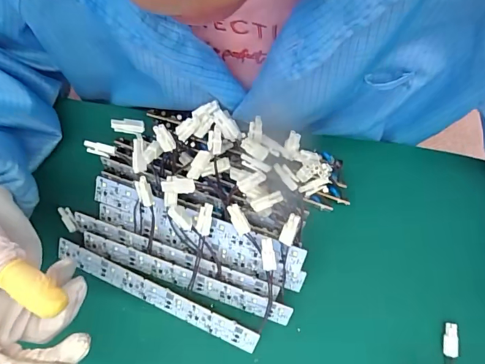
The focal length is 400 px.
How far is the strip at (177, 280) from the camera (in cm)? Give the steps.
Opposite edges: (84, 240), (289, 317)
Real size ≈ 19.2 cm
Apparent size = √((289 − 84)² + (317 − 240)²) = 219 px
Distance = focal length × real size ÷ apparent size = 400 × 19.2 ÷ 219 = 35.1 cm
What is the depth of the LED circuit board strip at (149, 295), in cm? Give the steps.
Opposite edges: (59, 246), (257, 345)
Real size ≈ 19.2 cm
Apparent size = √((257 − 59)² + (345 − 246)²) = 221 px
Distance = focal length × real size ÷ apparent size = 400 × 19.2 ÷ 221 = 34.8 cm
